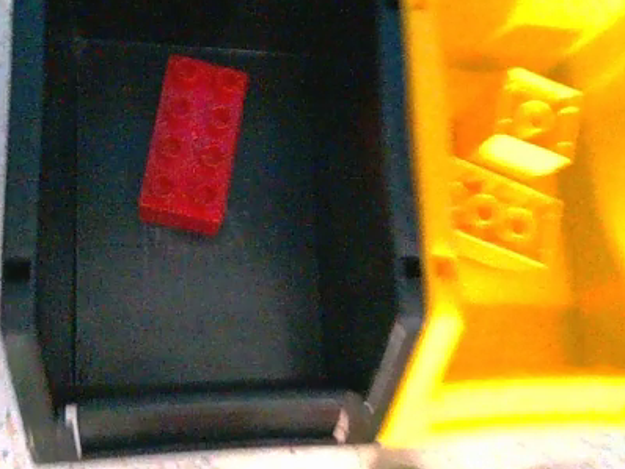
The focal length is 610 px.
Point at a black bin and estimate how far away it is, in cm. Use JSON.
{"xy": [263, 331], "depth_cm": 24.9}
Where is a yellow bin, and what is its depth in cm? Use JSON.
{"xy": [588, 264], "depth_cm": 26.9}
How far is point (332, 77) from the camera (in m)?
0.237
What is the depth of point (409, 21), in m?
0.197
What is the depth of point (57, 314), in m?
0.195
